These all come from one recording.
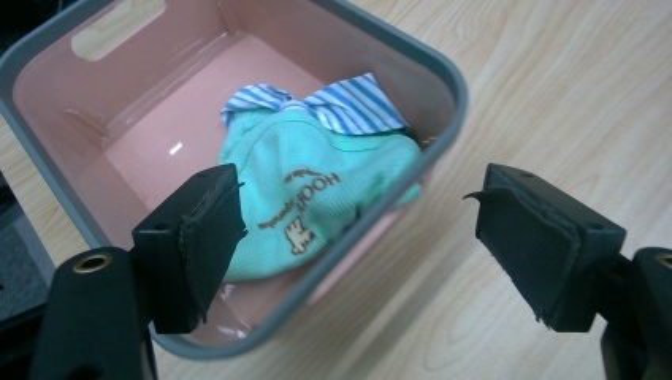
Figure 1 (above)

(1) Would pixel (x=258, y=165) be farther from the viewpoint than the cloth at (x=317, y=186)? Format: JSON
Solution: {"estimate": true}
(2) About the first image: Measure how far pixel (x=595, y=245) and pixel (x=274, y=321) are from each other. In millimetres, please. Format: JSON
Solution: {"estimate_mm": 126}
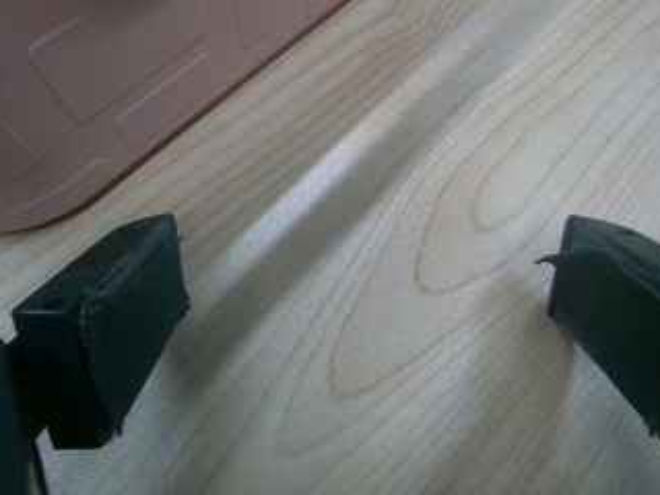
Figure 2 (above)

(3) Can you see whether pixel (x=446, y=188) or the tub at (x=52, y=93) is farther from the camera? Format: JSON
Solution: {"estimate": "pixel (x=446, y=188)"}
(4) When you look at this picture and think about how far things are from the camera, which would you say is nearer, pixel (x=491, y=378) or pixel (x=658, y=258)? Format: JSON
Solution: {"estimate": "pixel (x=658, y=258)"}
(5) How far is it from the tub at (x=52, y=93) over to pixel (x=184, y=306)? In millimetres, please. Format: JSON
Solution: {"estimate_mm": 48}
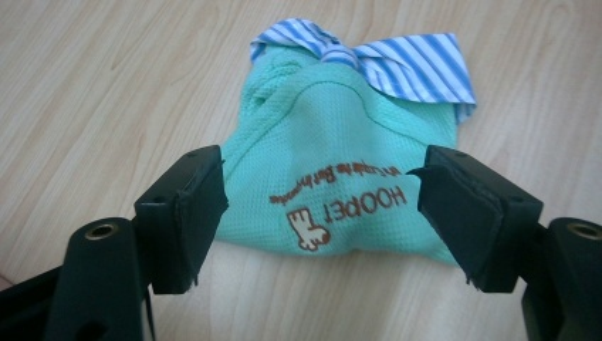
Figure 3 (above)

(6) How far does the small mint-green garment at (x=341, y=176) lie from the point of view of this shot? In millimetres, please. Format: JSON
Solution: {"estimate_mm": 142}
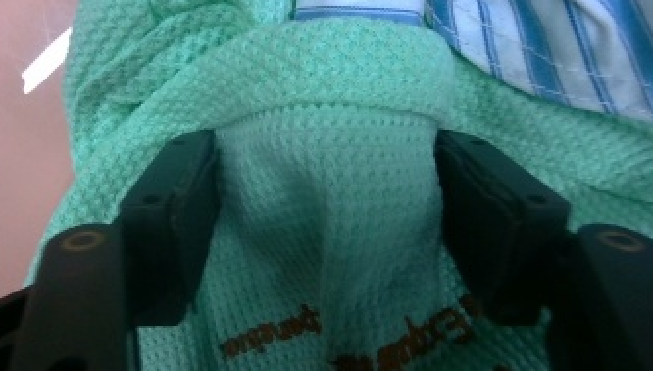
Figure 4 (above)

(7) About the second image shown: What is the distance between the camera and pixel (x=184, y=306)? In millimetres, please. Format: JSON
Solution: {"estimate_mm": 98}
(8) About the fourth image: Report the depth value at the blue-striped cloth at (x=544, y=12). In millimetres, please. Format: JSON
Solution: {"estimate_mm": 74}
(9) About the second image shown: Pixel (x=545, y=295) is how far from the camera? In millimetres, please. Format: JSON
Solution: {"estimate_mm": 101}
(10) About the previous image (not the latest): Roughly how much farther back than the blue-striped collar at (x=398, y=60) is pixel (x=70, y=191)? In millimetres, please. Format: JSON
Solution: {"estimate_mm": 48}
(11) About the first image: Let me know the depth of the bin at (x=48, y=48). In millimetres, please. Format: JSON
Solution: {"estimate_mm": 253}
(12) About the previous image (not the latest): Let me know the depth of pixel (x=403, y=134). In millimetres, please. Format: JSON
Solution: {"estimate_mm": 181}
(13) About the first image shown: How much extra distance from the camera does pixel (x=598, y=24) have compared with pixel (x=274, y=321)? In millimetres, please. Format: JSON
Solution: {"estimate_mm": 130}
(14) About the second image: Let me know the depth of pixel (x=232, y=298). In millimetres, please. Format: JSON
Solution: {"estimate_mm": 101}
